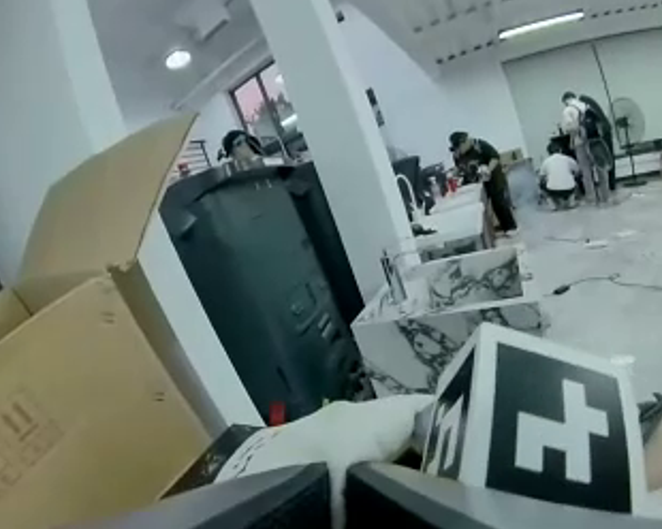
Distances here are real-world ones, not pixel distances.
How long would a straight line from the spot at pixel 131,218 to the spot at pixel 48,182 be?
629 mm
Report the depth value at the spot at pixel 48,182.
710 mm
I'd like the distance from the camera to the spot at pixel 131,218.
379 mm
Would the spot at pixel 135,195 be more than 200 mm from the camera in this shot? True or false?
True
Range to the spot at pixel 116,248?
366 mm
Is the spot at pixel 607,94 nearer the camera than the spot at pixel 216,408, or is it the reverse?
The spot at pixel 216,408
